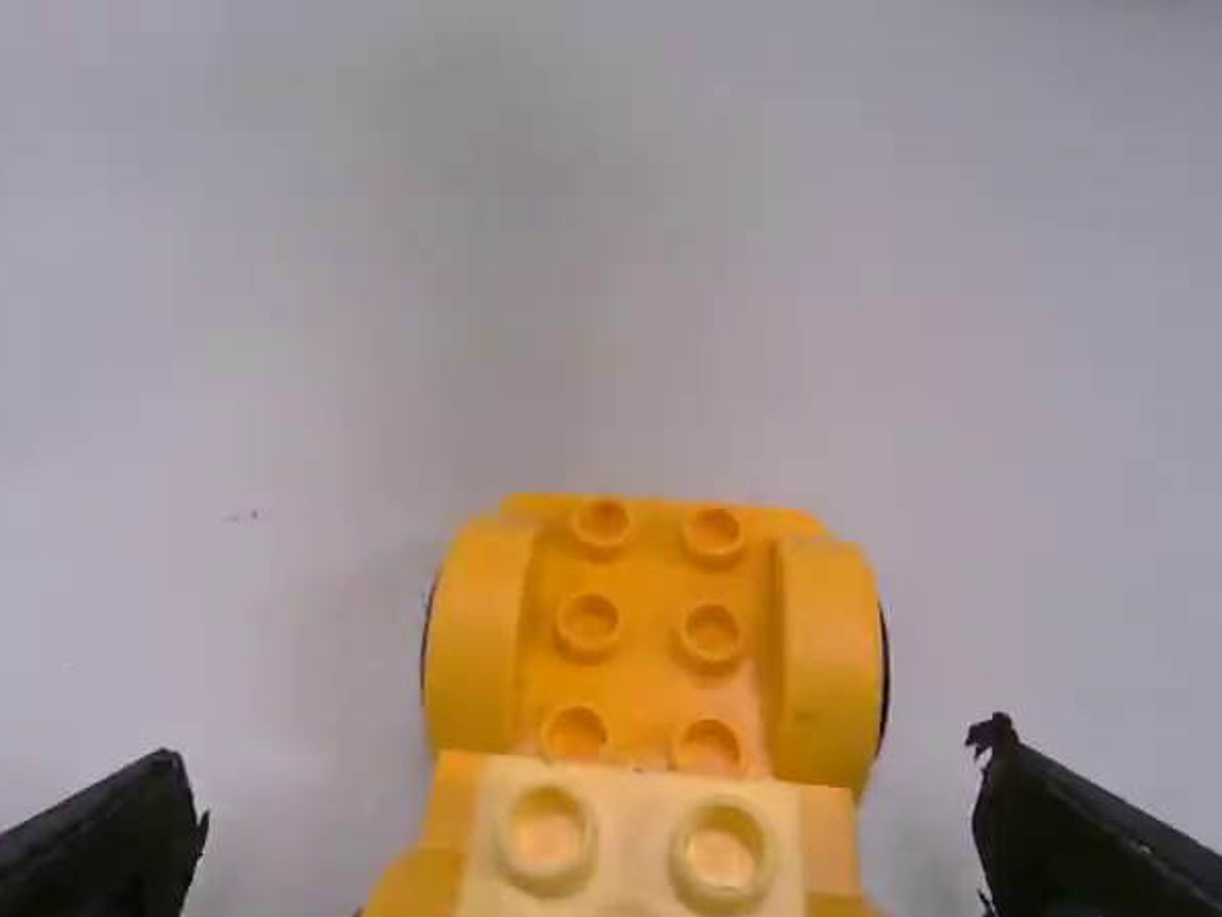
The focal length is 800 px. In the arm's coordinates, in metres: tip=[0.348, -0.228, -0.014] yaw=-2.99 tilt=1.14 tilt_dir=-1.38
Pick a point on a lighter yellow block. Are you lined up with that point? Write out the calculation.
Lighter yellow block: at (628, 885)
Going straight down, the gripper lands at: (587, 790)
Gap right in the image ≈ 0.005 m
Gap up in the image ≈ -0.015 m
Image right, in the arm's axes = (cos(yaw), sin(yaw)) = (cos(-2.99), sin(-2.99)) = (-0.989, -0.151)
Image up, in the arm's axes = (-sin(yaw), cos(yaw)) = (0.151, -0.989)
Move = gap right × image right + gap up × image up = 0.005 × (-0.989, -0.151) + (-0.015) × (0.151, -0.989) = (-0.007, 0.014) m
Target = tip + move = (0.348, -0.228) + (-0.007, 0.014) = (0.341, -0.214) m
Length of the move = √((-0.007)² + 0.014²) = 0.016 m
Lined up (within 0.02 m)? 0.016 < 0.02, so yes
